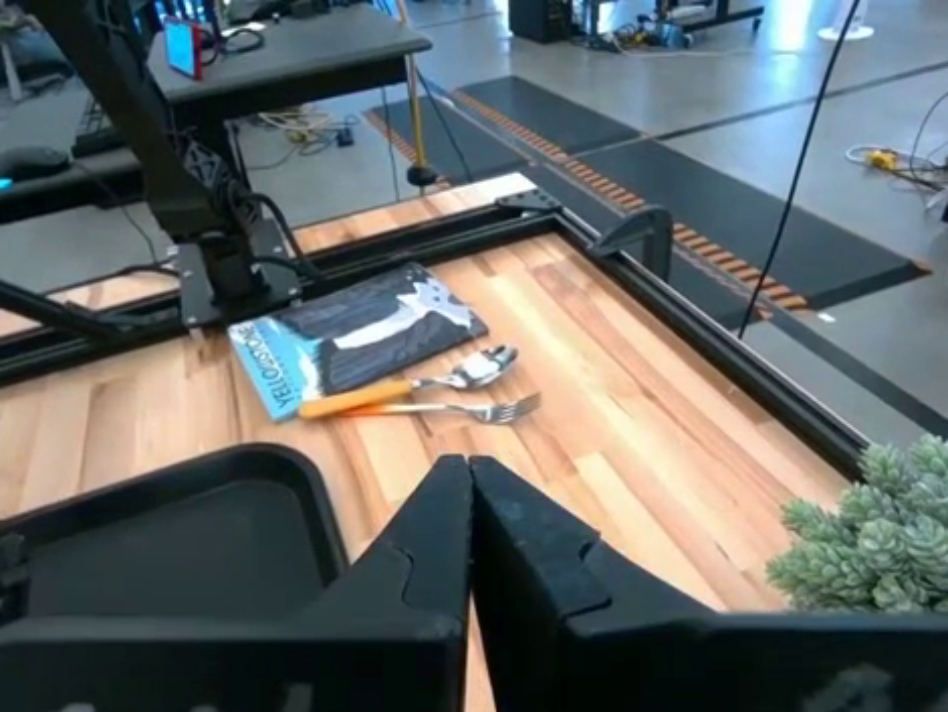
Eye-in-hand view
the fork at pixel (x=489, y=412) is the destination; in depth from the camera, the plant at pixel (x=936, y=543) goes farther
Vertical direction in the photo, the plant at pixel (x=936, y=543) to the fork at pixel (x=489, y=412): up.
The sideways direction that takes the gripper away from the fork at pixel (x=489, y=412) is left.
